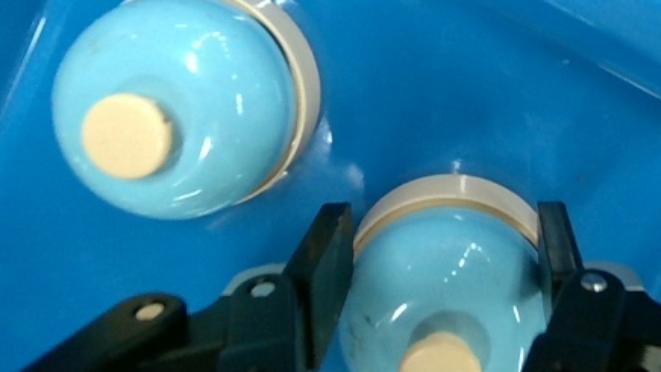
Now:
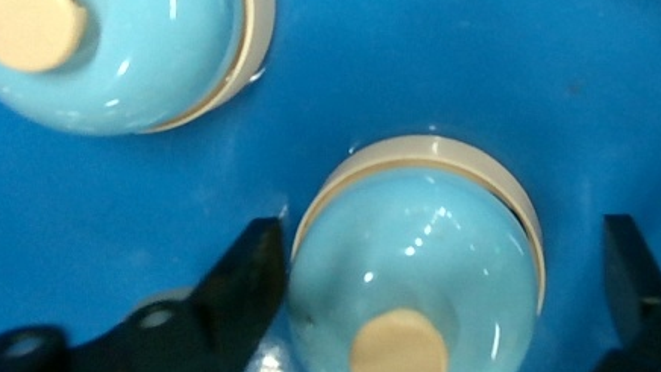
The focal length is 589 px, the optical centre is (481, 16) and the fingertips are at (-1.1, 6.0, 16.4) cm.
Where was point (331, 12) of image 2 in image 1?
[371, 90]
